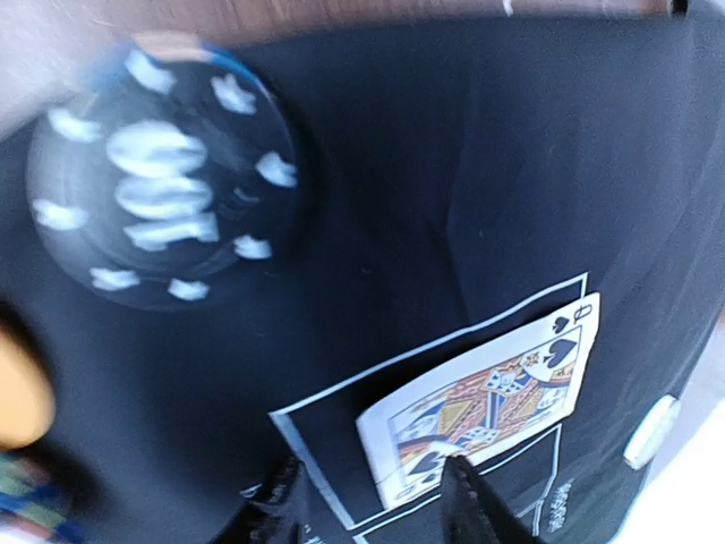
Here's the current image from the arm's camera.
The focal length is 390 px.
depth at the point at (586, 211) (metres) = 0.09
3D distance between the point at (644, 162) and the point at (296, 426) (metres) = 0.12
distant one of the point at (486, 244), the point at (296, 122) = point at (486, 244)
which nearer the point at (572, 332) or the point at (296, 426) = point at (296, 426)
